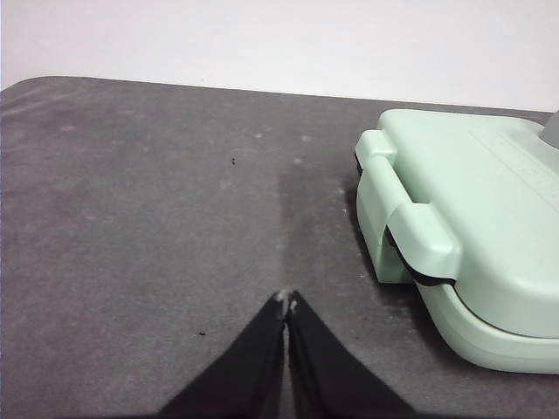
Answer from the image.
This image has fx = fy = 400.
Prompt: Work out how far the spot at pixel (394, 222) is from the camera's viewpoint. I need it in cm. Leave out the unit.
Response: 25.8

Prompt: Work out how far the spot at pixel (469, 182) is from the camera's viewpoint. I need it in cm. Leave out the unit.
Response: 26.6

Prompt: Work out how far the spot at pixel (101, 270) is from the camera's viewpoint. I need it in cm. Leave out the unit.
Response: 28.6

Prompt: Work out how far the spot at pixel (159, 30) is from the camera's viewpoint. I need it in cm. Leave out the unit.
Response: 62.3

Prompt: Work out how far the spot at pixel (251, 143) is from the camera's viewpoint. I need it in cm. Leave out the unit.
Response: 49.8

